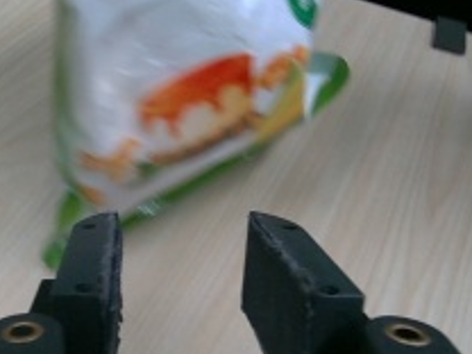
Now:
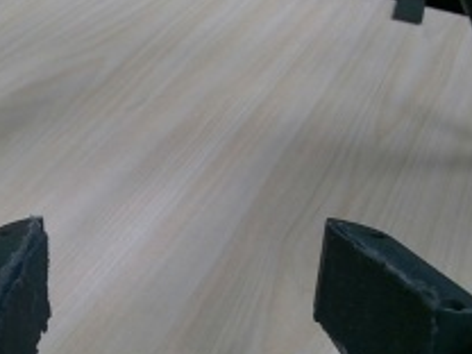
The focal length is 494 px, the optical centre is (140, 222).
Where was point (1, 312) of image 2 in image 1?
on the gripper
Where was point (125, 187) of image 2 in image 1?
[149, 275]
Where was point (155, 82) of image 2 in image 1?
hidden
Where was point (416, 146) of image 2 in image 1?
out of view
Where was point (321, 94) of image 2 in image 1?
[364, 145]
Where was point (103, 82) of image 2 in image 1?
hidden
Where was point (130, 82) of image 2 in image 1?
hidden
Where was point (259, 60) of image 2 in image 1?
hidden
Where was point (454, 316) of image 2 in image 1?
on the gripper
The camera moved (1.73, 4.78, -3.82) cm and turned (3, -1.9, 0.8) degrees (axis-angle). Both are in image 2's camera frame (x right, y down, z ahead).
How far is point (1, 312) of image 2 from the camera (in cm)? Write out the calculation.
Same point in image 1: it moves with the camera, so can't triangulate
Depth by eye ~ 7.2 cm
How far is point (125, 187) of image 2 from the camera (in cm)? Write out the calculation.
Same point in image 1: (149, 275)
Lens distortion: small
With the camera's turn undone = (149, 275) rotated by (-3, 1.9, -0.8) degrees = (166, 301)
Shift in y = 301 - 187 = 114 px
Pixels from centre = 301 - 222 = 79 px
Depth = (focal length * move down - pixels from centre * move ahead) / shift = (494 * 4.78 - 79 * (-3.82)) / 114 = (2361.32 - (-301.78)) / 114 = 2663.1 / 114 = 23.4 cm
